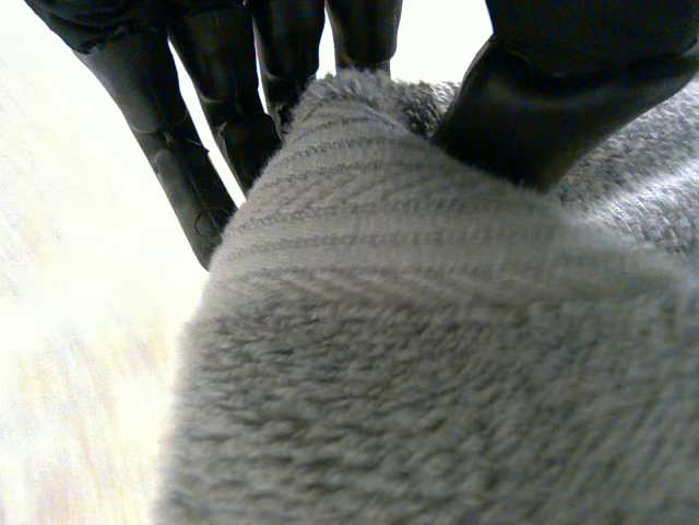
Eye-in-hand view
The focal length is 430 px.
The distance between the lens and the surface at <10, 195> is 56.4 centimeters.
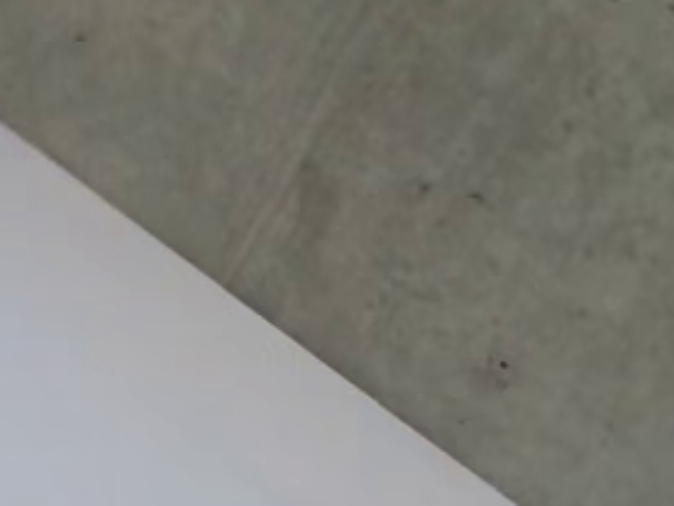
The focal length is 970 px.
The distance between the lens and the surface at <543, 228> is 65.6 centimeters.
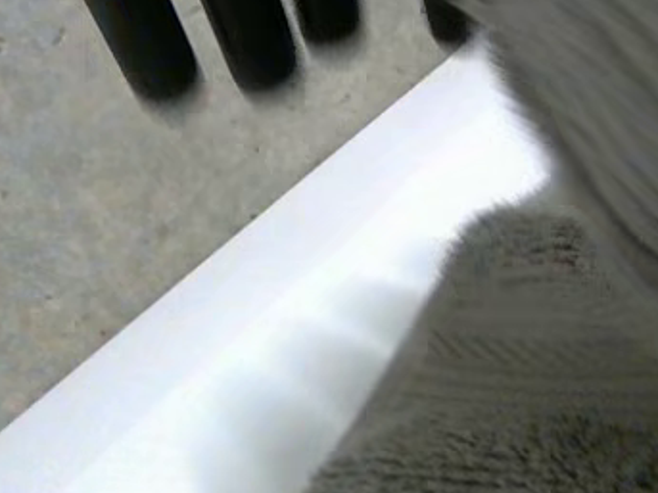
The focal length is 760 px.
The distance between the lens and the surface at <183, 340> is 38.6 centimeters.
